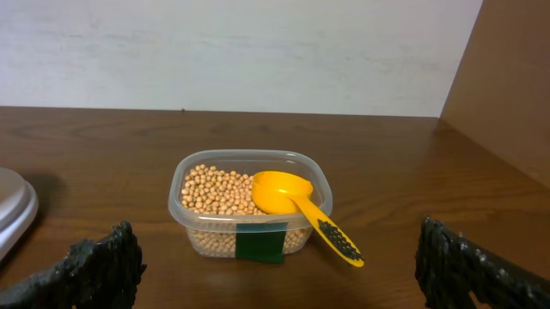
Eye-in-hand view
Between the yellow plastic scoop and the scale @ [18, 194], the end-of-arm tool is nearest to the yellow plastic scoop.
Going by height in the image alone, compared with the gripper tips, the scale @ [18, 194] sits higher.
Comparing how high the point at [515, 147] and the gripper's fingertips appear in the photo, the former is higher.
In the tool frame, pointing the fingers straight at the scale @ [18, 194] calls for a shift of 10.5 inches left and 3.5 inches down.
